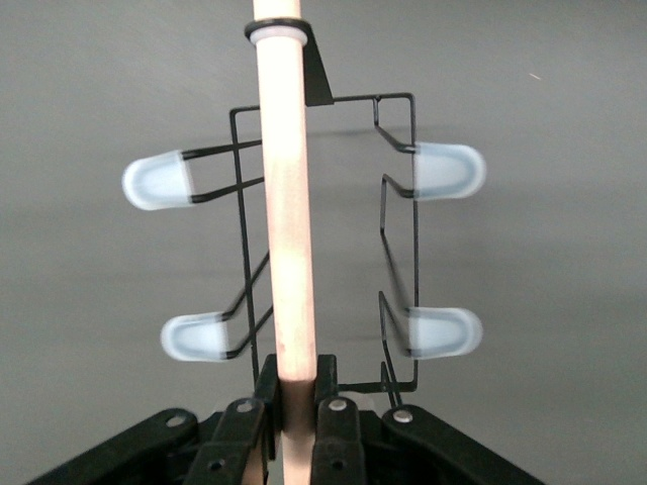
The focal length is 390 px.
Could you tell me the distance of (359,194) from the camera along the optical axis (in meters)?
0.430

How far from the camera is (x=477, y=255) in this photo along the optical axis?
45.4cm

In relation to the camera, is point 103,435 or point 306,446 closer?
point 306,446

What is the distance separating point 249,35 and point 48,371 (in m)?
0.555

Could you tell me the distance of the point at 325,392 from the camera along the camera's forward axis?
0.424 feet

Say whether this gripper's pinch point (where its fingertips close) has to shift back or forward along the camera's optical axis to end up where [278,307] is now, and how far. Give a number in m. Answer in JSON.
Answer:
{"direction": "back", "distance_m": 0.032}

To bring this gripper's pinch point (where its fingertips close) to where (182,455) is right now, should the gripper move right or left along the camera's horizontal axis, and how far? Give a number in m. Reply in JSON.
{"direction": "left", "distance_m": 0.029}

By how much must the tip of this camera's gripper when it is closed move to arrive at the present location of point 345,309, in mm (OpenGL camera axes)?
(33, -14, -310)

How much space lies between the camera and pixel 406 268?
459 millimetres

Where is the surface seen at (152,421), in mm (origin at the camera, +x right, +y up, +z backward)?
(-50, -50, -110)

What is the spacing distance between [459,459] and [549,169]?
415 mm

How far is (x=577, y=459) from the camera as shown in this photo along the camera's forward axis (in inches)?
21.83

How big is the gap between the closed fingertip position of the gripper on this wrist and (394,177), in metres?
0.306

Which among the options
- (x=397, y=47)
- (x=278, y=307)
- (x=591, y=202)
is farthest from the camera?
(x=591, y=202)

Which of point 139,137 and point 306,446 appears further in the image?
point 139,137

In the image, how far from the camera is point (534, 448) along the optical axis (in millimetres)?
546

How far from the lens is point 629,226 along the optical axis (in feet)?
1.463

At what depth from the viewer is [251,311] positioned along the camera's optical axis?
464mm

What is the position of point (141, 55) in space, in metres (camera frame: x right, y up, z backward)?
(-0.184, 0.190, -0.384)

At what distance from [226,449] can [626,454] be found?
690 millimetres

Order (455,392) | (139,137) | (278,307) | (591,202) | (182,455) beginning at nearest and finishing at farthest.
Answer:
(182,455) → (278,307) → (139,137) → (591,202) → (455,392)

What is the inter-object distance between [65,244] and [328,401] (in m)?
0.444

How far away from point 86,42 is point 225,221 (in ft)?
0.718

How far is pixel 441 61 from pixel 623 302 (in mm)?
367

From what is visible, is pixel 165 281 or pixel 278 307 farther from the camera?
pixel 165 281

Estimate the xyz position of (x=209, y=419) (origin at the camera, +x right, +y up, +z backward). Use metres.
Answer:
(-0.037, -0.054, -0.122)

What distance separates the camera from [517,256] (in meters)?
0.455
